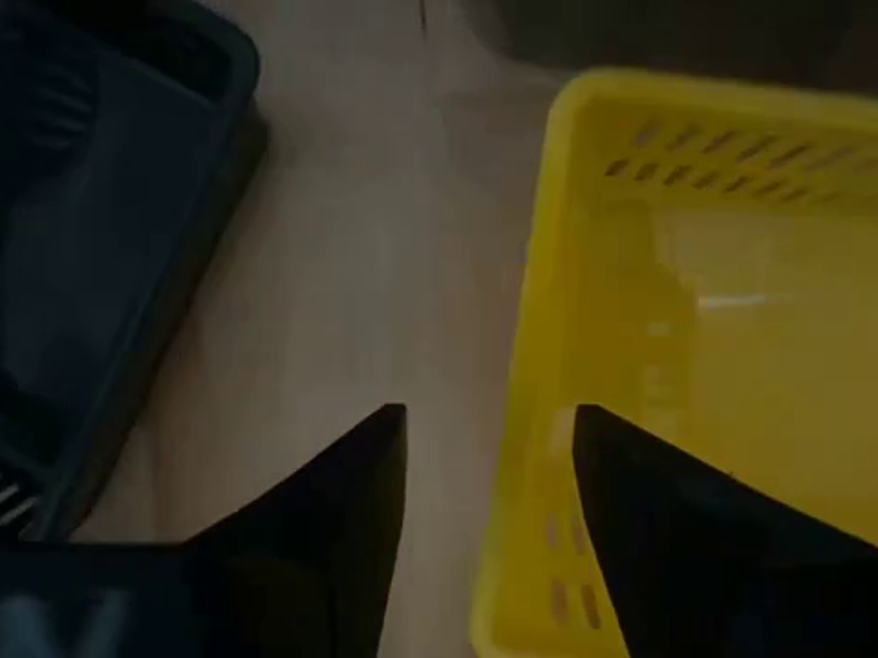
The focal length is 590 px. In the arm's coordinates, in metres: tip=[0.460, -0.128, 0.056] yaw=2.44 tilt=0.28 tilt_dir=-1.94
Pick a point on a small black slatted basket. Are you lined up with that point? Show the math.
Small black slatted basket: pixel (63, 128)
Spot straight below the gripper: (502, 434)
Gap right in the picture: about -0.122 m
Gap up in the picture: about 0.071 m
Picture right, in the arm's axes = (cos(yaw), sin(yaw)) = (cos(2.44), sin(2.44)) = (-0.764, 0.645)
Picture up, in the arm's axes = (-sin(yaw), cos(yaw)) = (-0.645, -0.764)
Move = gap right * picture right + gap up * picture up = -0.122 * (-0.764, 0.645) + 0.071 * (-0.645, -0.764) = (0.047, -0.133) m
Target = tip + move = (0.460, -0.128) + (0.047, -0.133) = (0.507, -0.261) m
Length of the move = sqrt(0.047^2 + (-0.133)^2) = 0.141 m
Lined up (within 0.02 m)? 0.141 >= 0.02, so no
